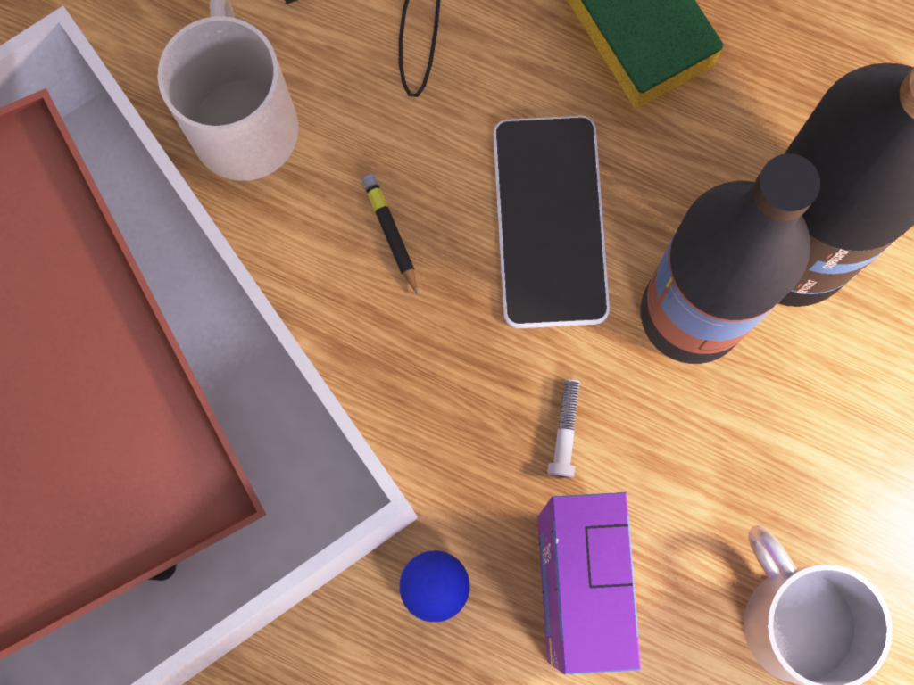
For this image, determine the depth of the mug at pixel (228,90). 1003 millimetres
At what distance from the camera does the box at pixel (588,584) appear? 759 millimetres
Which is nearer to the camera, would you say: the pencil at pixel (390,229) or the bottle at pixel (731,261)? the bottle
Distance of pixel (625,98) relative to the pencil at pixel (390,229)? 200 millimetres
